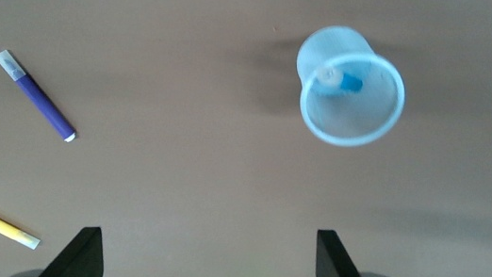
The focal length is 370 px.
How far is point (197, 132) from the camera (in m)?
0.459
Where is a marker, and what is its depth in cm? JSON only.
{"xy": [5, 59], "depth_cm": 42.5}
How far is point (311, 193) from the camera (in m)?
0.492
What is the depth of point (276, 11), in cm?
38.4
